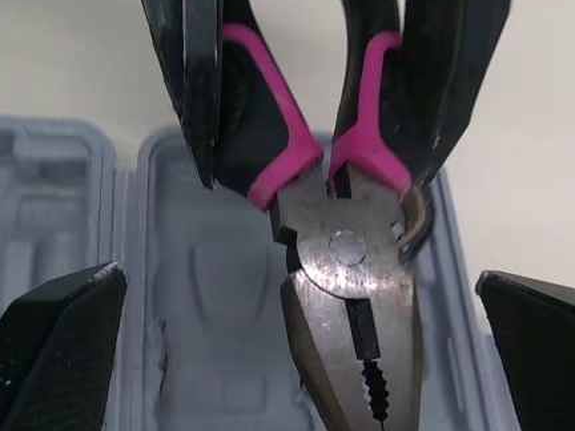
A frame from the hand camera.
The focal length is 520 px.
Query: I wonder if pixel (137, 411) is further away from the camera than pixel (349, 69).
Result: yep
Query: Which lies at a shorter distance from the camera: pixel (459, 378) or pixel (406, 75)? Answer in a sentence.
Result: That's pixel (406, 75).
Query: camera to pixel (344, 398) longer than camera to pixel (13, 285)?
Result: nope
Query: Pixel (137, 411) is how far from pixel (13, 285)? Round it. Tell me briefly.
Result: 6 centimetres
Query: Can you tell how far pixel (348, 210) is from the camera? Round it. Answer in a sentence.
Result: It's roughly 10 centimetres from the lens.
